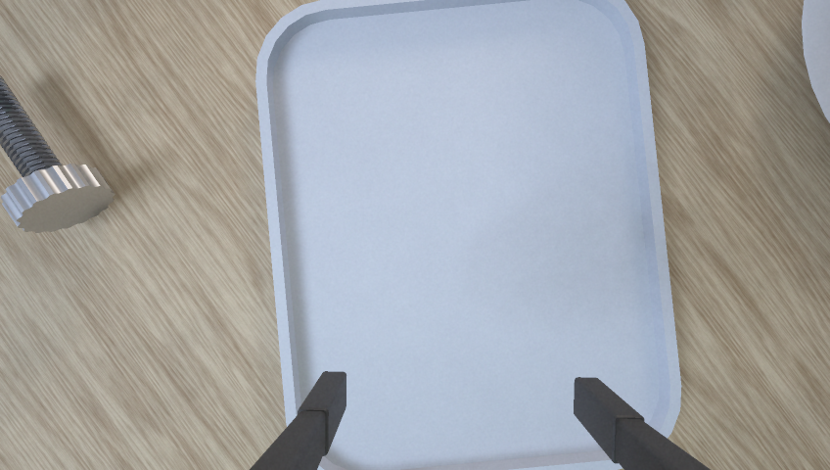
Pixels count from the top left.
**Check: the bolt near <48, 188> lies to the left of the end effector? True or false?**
True.

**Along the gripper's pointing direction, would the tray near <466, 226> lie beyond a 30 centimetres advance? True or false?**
False.

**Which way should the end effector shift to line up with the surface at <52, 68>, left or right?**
Left.

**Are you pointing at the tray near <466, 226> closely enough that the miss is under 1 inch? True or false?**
False.

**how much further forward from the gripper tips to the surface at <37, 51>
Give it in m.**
Approximately 0.112 metres.

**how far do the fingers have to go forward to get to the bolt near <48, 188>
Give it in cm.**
Approximately 6.3 centimetres.

